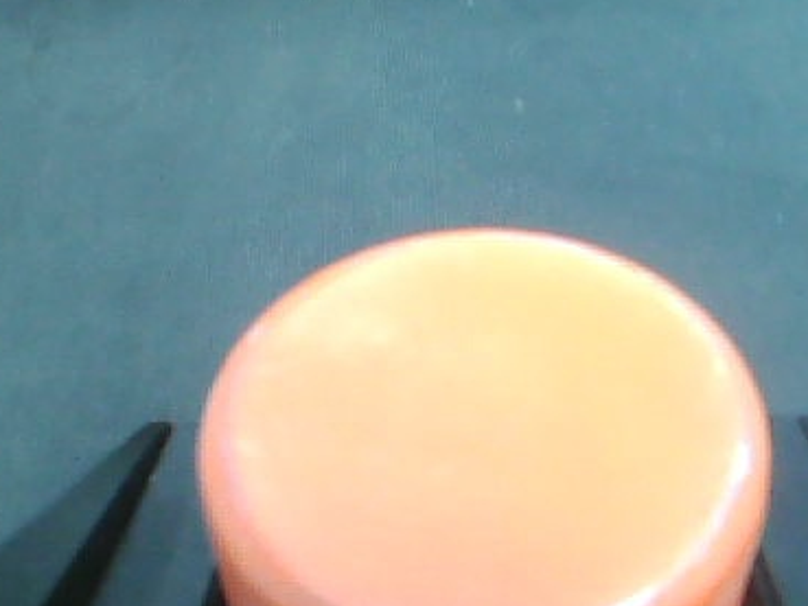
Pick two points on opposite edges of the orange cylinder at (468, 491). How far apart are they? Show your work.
True span ≈ 4.6 cm
Endpoints: (202, 491), (769, 491)
Span in pixels = 769 - 202 = 567 px
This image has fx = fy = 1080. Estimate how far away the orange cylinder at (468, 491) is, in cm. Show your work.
Distance from the camera = focal length × true span / span in pixels = 1080 × 4.6 / 567 = 8.8 cm
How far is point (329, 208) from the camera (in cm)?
61.4
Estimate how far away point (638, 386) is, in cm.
9.5
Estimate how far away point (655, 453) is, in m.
0.089
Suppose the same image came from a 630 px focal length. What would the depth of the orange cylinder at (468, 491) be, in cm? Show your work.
Distance from the camera = focal length × true span / span in pixels = 630 × 4.6 / 567 = 5.1 cm
